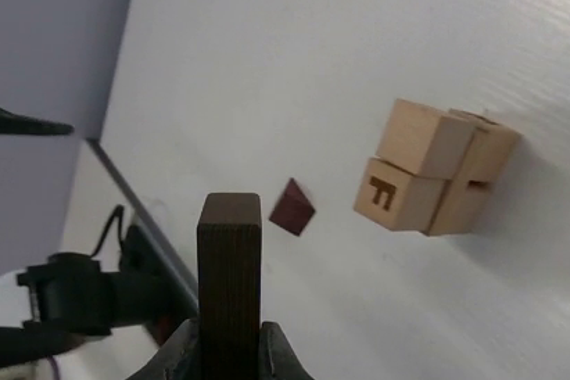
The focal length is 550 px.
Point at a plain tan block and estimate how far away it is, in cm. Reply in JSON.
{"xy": [400, 200], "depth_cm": 27.0}
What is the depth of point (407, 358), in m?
0.363
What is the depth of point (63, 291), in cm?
51.7
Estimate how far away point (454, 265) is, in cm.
33.2
